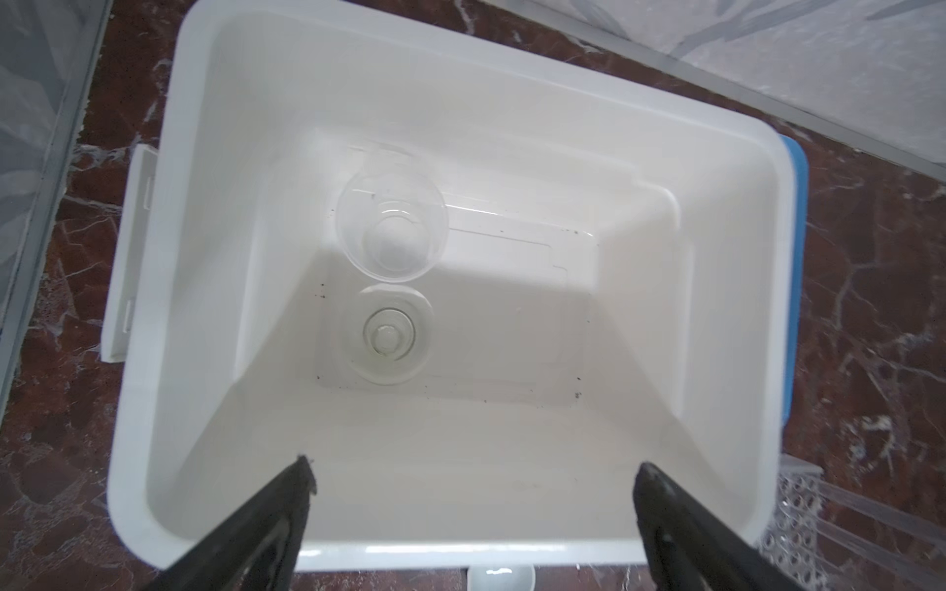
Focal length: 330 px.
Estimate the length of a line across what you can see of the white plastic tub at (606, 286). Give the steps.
Real size: about 34.6 cm
Edges: (115, 280), (788, 296)
Size in the image = sqrt((788 - 115)^2 + (296 - 280)^2) = 673 px
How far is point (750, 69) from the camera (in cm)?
40.8
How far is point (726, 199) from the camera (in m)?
0.22
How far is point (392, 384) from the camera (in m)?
0.32
